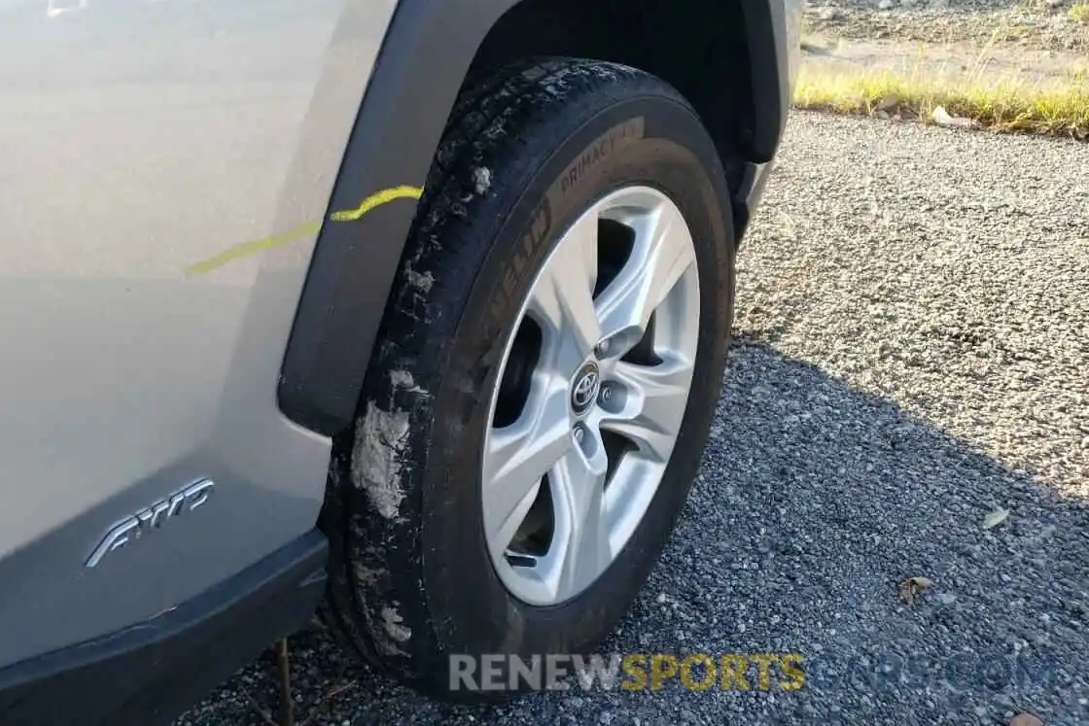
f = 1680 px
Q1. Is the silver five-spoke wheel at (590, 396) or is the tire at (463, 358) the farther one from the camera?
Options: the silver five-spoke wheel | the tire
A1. the silver five-spoke wheel

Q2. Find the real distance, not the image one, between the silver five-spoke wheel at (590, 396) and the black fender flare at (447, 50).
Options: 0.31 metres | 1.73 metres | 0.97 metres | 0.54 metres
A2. 0.54 metres

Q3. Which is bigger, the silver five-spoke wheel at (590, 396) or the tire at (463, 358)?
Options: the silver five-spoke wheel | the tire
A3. the tire

